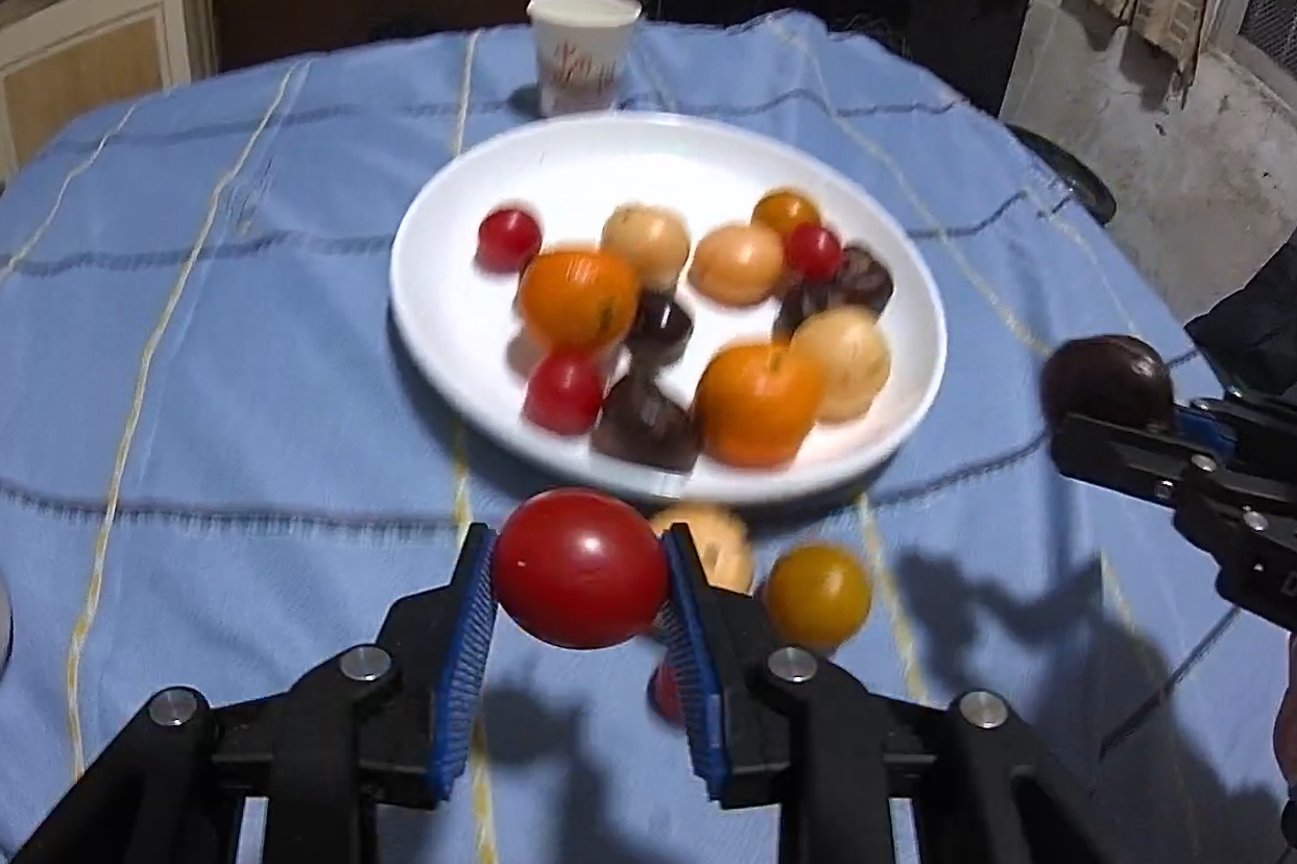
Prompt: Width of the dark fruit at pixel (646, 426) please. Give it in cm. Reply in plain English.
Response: To fit around the dark fruit at pixel (646, 426), the fingers should spread 3.5 centimeters.

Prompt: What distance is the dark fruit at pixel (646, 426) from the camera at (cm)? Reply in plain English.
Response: In camera coordinates, the dark fruit at pixel (646, 426) has a depth of 21.2 centimeters.

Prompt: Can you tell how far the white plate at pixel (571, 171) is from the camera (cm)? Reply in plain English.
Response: The z-distance from the camera to the white plate at pixel (571, 171) is 35.4 centimeters.

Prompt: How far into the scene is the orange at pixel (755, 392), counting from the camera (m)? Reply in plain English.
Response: In this image, the depth of the orange at pixel (755, 392) is roughly 0.218 meters.

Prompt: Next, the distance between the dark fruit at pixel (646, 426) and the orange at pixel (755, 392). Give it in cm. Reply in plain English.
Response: The distance from the dark fruit at pixel (646, 426) to the orange at pixel (755, 392) is 4.2 centimeters.

